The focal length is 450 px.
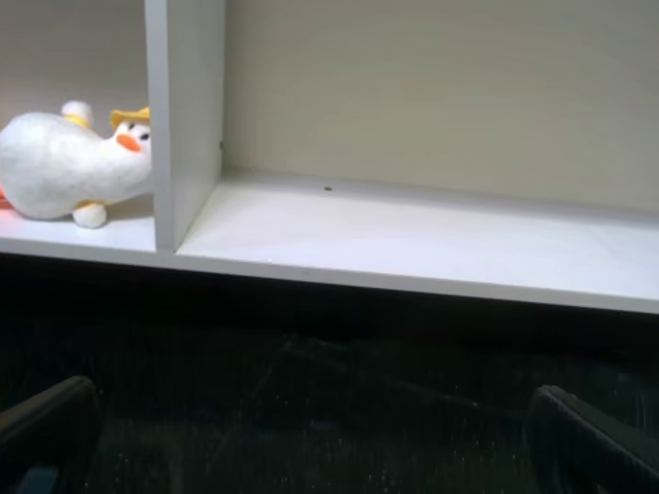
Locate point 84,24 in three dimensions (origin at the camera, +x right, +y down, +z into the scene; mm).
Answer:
(-209, -190, 375)

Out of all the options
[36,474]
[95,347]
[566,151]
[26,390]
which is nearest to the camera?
[36,474]

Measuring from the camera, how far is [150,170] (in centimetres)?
30.6

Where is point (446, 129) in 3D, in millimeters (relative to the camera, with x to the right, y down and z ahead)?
(116, -117, 452)

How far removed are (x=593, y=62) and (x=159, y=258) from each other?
0.424 meters

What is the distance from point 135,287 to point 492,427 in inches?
13.21

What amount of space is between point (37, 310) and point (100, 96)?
199mm

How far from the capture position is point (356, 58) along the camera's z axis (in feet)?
1.377

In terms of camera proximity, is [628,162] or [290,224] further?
[628,162]

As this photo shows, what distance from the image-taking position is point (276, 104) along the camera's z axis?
1.433ft

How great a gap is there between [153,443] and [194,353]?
8.8 cm

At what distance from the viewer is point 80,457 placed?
87mm

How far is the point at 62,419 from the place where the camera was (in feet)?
0.262

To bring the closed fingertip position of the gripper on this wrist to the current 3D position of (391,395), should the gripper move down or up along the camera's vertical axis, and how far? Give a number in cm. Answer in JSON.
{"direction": "down", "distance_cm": 7.7}

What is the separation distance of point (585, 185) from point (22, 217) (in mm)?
521

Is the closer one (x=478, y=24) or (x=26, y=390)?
(x=26, y=390)

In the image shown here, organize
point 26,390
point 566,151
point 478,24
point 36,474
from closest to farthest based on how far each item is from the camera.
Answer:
point 36,474
point 26,390
point 478,24
point 566,151

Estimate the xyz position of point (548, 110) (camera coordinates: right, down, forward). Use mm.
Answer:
(214, -134, 447)

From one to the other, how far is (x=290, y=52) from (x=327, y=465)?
34.7 cm

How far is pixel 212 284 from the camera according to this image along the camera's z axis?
448mm

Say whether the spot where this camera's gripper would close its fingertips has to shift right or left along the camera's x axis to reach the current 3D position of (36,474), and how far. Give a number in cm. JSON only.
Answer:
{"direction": "left", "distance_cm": 4.7}

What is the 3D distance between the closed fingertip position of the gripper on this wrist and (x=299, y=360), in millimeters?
273

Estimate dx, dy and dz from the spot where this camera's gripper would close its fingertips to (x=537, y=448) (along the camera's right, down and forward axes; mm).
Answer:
(47, 7, -2)

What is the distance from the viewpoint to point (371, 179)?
47.5 centimetres

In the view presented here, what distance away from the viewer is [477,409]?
336 millimetres

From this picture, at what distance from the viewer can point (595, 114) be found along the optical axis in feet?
1.475

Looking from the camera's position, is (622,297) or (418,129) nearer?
(622,297)
